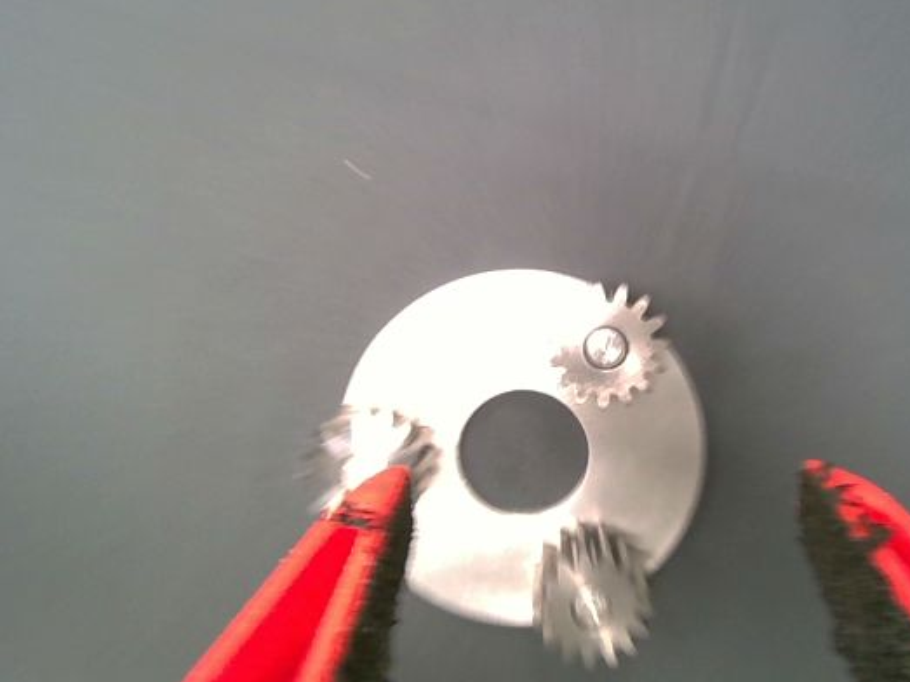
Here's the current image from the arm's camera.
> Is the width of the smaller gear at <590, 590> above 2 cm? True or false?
true
